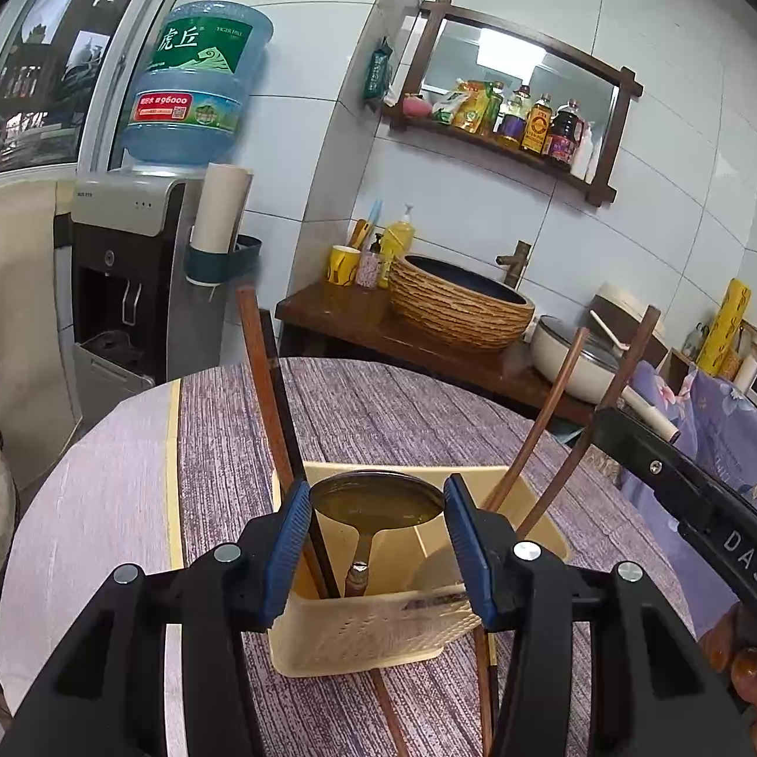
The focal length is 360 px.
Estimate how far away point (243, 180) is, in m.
0.517
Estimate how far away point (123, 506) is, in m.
0.244
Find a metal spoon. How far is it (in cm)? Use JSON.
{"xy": [376, 503], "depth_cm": 11.9}
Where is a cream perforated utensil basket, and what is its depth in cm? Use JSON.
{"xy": [370, 637], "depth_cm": 14.5}
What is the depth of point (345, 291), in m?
0.942
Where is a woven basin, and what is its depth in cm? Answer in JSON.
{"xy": [458, 310], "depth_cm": 72.7}
